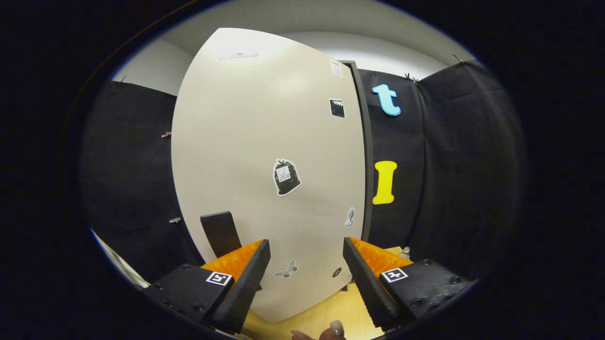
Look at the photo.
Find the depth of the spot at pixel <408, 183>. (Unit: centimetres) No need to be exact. In camera coordinates, the spot at pixel <408, 183> has a depth of 83 centimeters.
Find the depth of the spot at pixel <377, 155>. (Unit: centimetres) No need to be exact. In camera coordinates, the spot at pixel <377, 155> has a depth of 84 centimeters.
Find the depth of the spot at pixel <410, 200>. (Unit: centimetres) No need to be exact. In camera coordinates, the spot at pixel <410, 200> has a depth of 84 centimeters.
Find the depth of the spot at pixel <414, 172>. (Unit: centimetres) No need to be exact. In camera coordinates, the spot at pixel <414, 172> has a depth of 82 centimeters.
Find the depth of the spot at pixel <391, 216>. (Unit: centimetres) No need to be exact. In camera coordinates, the spot at pixel <391, 216> has a depth of 86 centimeters.
